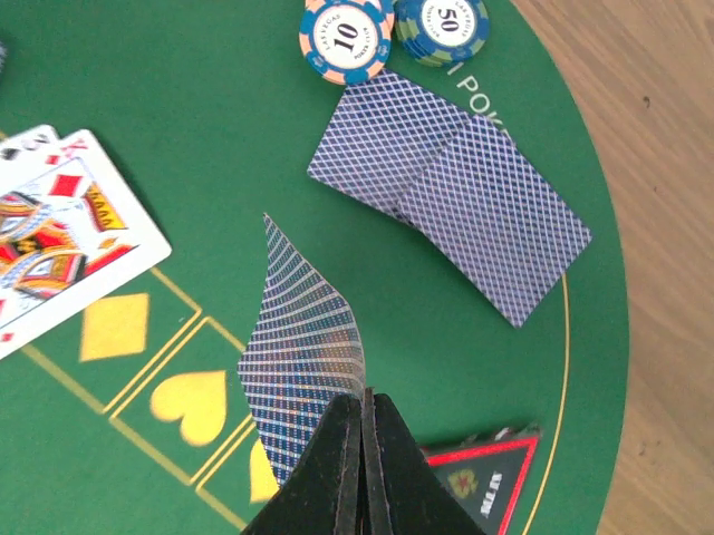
**How far does the camera sit from point x=654, y=367?
Options: 73.8 centimeters | 12.4 centimeters | 22.5 centimeters | 40.7 centimeters**
22.5 centimeters

**Check which of point x=123, y=230 and point x=692, y=200 is farther from the camera.
Options: point x=692, y=200 | point x=123, y=230**
point x=692, y=200

**Can you tell how far point x=382, y=103 is from the camera?
Options: 5.3 centimeters | 10.3 centimeters | 2.7 centimeters | 20.0 centimeters**
20.0 centimeters

**how far away is point x=499, y=132 from the camera in this shot
Options: 20.4 centimeters | 34.2 centimeters**
20.4 centimeters

**Find the depth of point x=292, y=89.
Options: 7.6 centimeters | 31.4 centimeters | 19.5 centimeters | 12.1 centimeters**
19.5 centimeters

**Point x=382, y=103 and point x=123, y=230: distance?
Options: 5.9 centimeters | 12.4 centimeters | 26.3 centimeters**
12.4 centimeters

